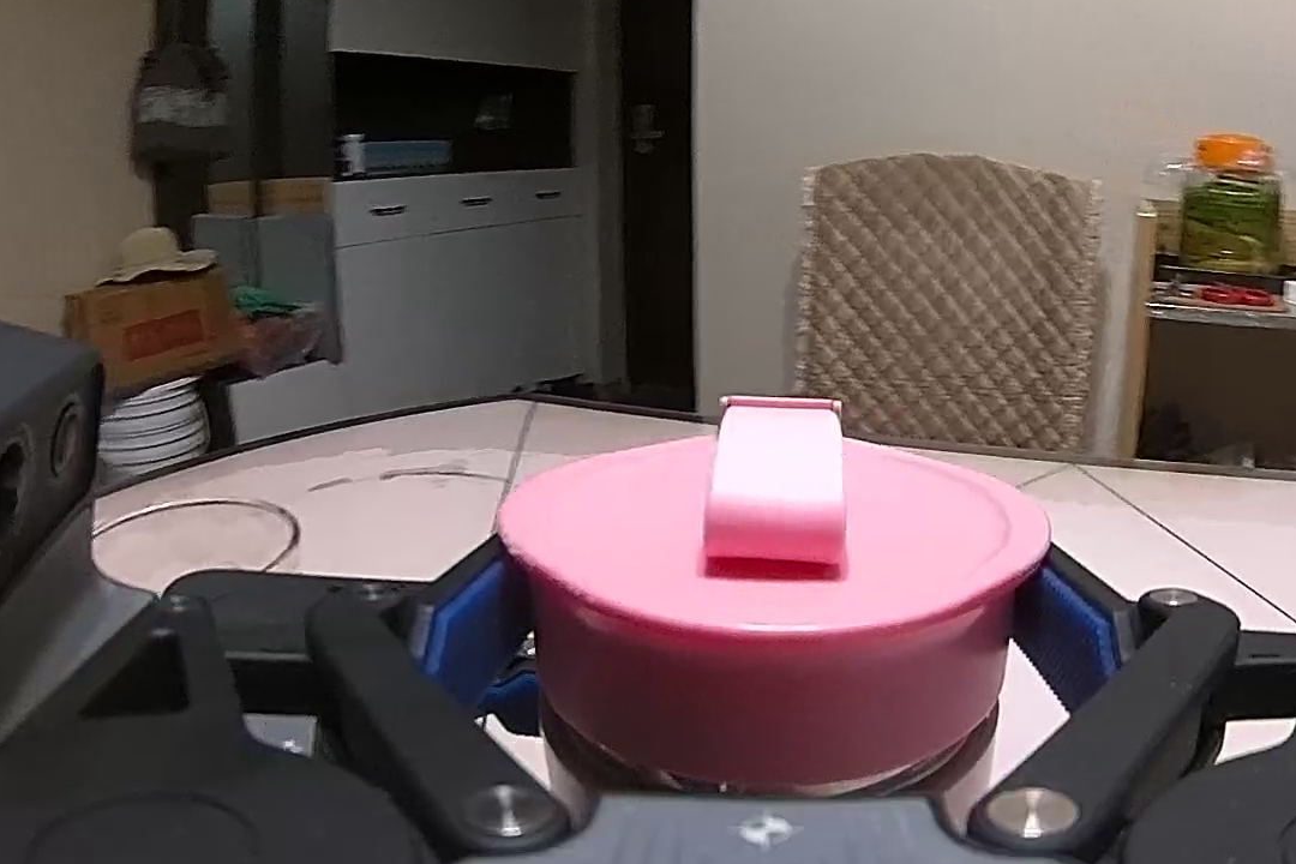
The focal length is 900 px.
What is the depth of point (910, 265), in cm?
122.6
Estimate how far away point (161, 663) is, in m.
0.074
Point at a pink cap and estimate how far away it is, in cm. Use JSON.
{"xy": [767, 649], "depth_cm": 10.3}
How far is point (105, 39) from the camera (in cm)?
170.5
